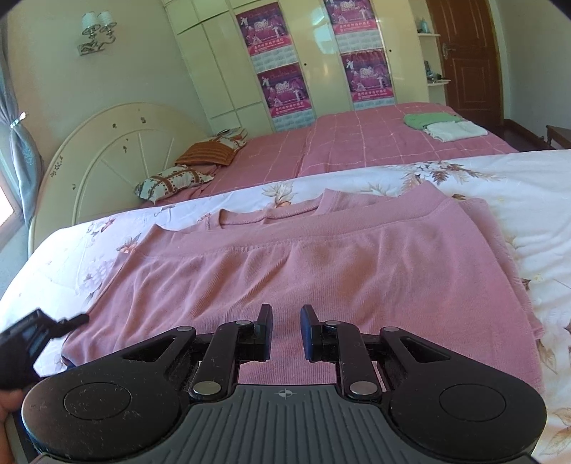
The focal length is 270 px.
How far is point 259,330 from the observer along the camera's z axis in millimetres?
100

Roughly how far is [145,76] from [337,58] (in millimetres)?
1551

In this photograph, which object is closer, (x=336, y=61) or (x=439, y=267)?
(x=439, y=267)

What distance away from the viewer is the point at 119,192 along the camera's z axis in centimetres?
126.0

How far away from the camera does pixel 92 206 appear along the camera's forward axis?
107.6 cm

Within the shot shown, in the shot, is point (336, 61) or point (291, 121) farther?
point (291, 121)

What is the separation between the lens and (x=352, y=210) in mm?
315

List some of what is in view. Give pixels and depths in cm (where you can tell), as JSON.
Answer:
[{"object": "pink checked cover", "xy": [374, 142], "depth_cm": 111.6}, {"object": "cream headboard", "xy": [107, 150], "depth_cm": 116.6}, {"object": "floral bedsheet", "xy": [517, 178]}]

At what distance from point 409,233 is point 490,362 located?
0.157 meters

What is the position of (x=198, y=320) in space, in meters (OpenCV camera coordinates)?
(-0.085, 0.071, 0.242)

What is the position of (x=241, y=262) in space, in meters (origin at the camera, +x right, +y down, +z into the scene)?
(-0.050, 0.017, 0.293)

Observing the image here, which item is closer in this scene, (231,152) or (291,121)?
(231,152)

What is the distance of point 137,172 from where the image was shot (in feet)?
4.582

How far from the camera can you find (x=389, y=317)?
19.6 cm

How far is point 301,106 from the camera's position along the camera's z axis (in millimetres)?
2155

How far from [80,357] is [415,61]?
268.2 centimetres

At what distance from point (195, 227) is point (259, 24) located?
225.2 centimetres

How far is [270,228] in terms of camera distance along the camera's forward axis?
0.334 meters
